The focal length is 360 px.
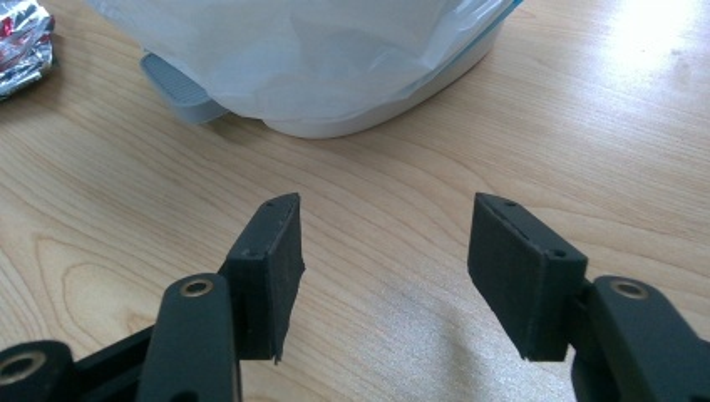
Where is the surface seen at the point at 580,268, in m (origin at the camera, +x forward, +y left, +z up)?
(0.068, -0.043, -0.013)

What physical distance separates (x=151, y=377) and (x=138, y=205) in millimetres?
147

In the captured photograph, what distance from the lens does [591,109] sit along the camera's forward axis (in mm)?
185

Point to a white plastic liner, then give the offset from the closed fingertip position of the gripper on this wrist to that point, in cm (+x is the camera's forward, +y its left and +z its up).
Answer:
(318, 51), offset (0.3, 2.0, 5.6)

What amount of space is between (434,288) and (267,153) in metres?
0.106

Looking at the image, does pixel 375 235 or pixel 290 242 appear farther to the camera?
pixel 375 235

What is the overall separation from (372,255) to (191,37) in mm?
101

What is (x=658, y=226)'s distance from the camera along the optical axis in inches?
5.62

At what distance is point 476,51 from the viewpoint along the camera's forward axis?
0.651ft

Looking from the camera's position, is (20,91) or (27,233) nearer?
(27,233)

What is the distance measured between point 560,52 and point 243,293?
0.763 feet

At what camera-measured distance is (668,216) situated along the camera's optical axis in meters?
0.145

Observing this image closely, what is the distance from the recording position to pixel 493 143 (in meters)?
0.177

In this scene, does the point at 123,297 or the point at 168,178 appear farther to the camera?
the point at 168,178

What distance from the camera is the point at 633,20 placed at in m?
0.231

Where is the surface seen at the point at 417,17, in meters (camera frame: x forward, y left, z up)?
(0.115, -0.020, 0.058)

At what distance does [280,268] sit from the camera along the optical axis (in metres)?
0.076

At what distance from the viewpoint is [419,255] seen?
5.65 inches
